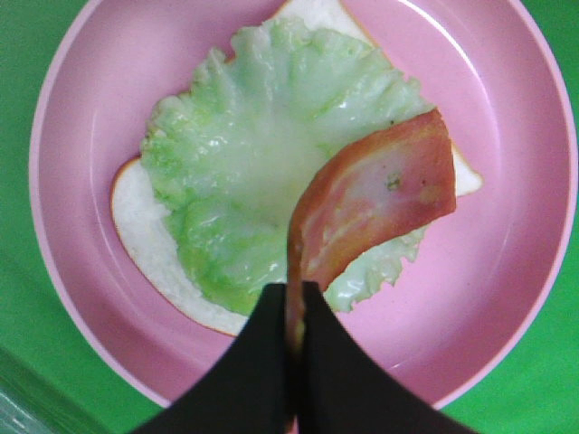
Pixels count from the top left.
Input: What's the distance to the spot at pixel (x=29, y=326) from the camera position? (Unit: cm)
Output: Close to 20.2 cm.
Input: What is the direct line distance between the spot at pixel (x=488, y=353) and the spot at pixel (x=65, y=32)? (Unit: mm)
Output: Best guess: 222 mm.
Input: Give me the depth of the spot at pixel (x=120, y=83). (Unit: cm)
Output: I'd estimate 18.3 cm.
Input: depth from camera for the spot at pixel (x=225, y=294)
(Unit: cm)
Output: I'd estimate 17.8 cm.
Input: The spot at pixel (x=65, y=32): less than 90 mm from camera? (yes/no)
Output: no
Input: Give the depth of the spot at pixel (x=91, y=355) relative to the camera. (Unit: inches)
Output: Maybe 8.1 in.
